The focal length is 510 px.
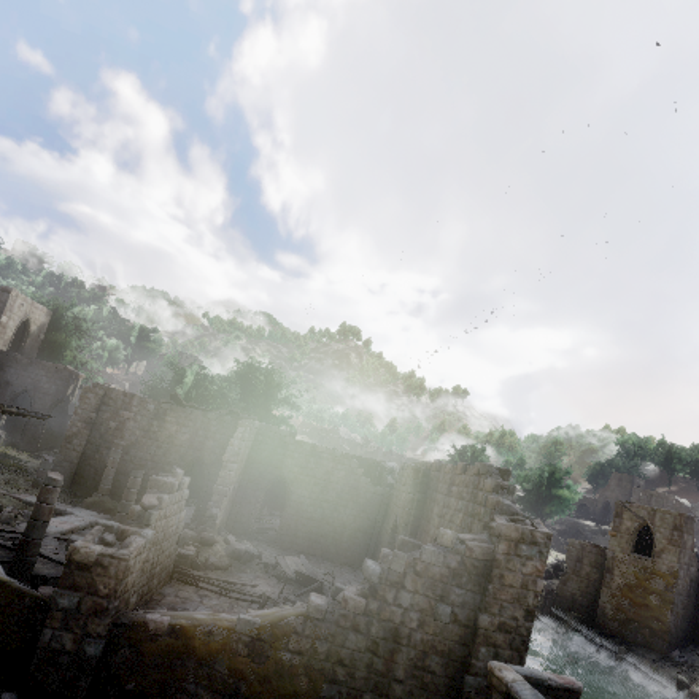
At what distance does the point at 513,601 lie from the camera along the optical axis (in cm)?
1185

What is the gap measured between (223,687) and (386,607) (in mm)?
4207

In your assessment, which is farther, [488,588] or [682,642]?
[682,642]

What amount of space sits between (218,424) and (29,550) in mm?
17668

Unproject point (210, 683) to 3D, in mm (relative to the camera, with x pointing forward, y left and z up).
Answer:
(11272, 3227, -7799)

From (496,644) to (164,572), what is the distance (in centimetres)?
1141

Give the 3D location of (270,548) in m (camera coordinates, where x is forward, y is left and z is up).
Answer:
(29.19, 4.64, -11.89)

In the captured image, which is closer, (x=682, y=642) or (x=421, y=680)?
(x=421, y=680)

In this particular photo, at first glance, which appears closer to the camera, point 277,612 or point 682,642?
point 277,612

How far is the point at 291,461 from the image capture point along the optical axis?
104 feet

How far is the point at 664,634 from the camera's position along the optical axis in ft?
127

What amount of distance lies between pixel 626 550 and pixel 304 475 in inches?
1240

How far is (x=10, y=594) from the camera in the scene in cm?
1138

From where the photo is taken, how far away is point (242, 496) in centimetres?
3066

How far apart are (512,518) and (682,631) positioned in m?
39.5

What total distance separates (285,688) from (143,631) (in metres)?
3.56

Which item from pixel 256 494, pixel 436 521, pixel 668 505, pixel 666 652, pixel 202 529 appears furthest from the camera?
pixel 668 505

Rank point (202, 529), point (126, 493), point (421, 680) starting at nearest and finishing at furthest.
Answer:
point (421, 680) → point (126, 493) → point (202, 529)

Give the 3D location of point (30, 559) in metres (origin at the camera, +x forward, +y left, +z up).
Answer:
(14.25, 9.11, -6.09)

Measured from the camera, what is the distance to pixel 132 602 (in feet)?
46.0

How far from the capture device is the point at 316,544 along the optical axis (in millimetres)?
30706

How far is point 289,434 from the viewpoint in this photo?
106 ft

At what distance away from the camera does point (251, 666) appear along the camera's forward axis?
11.5m
